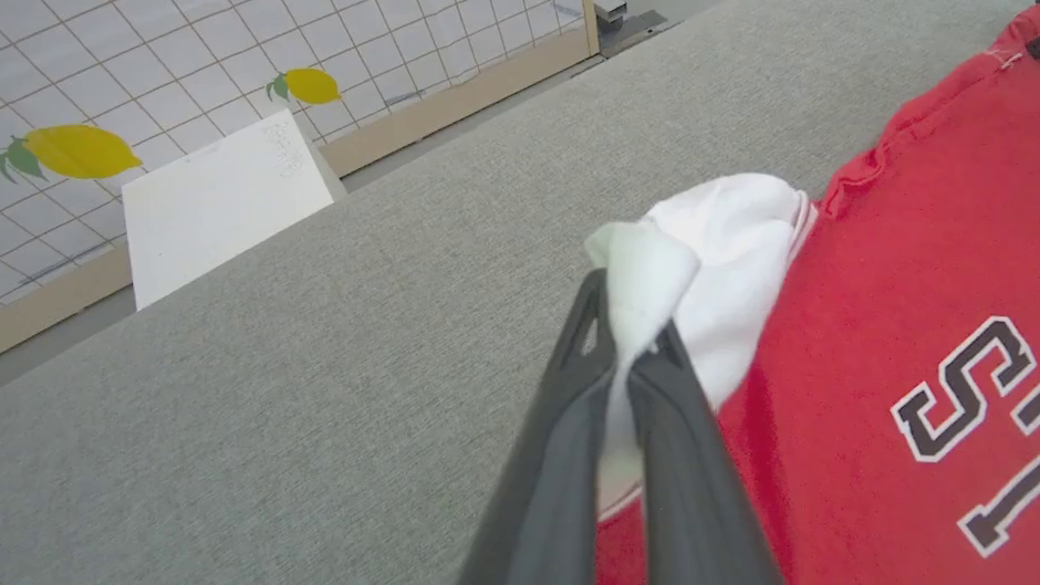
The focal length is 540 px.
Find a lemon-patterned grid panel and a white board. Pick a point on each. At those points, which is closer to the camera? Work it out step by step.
Lemon-patterned grid panel: pixel (170, 0), depth ≈ 56.2 cm
White board: pixel (225, 199), depth ≈ 62.6 cm
Depths: 56.2 < 62.6
Answer: lemon-patterned grid panel
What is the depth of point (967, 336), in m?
0.208
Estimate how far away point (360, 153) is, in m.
0.819
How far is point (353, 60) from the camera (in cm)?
72.2
